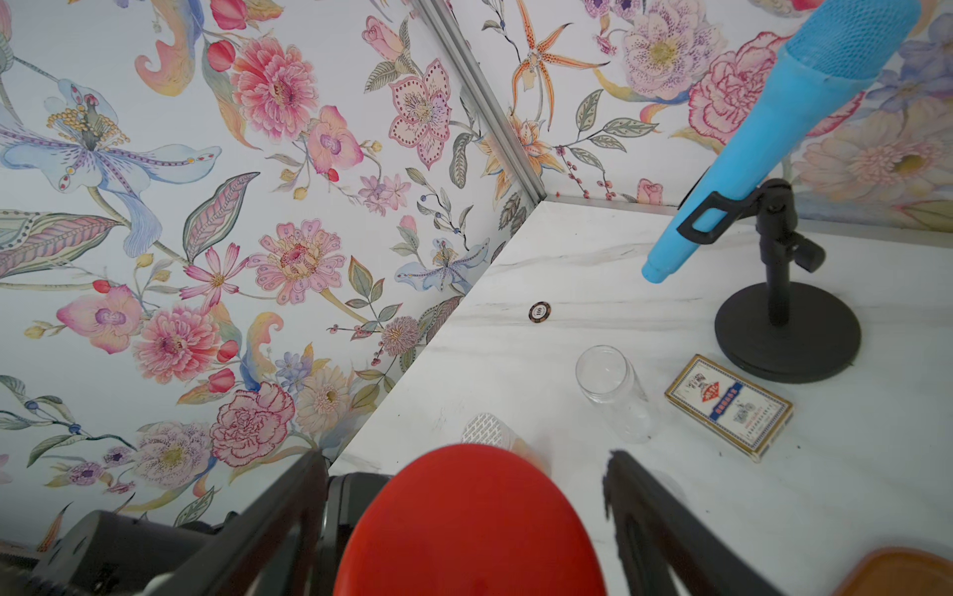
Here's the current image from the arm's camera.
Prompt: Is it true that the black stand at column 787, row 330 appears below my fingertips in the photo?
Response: no

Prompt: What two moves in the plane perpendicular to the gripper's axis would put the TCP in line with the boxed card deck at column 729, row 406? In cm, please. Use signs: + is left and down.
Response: [-26.6, 16.4]

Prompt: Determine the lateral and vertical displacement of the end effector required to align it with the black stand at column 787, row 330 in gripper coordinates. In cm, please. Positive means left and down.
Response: [-33.3, 10.6]

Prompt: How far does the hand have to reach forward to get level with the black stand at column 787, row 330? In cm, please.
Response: 23.0

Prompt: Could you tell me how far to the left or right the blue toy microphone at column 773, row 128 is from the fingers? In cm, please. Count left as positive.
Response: -19.9

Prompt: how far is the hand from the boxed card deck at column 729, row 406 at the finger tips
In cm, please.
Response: 36.6

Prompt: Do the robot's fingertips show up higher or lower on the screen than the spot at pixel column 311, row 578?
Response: higher

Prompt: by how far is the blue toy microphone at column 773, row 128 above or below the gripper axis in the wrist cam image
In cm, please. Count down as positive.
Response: -7.6

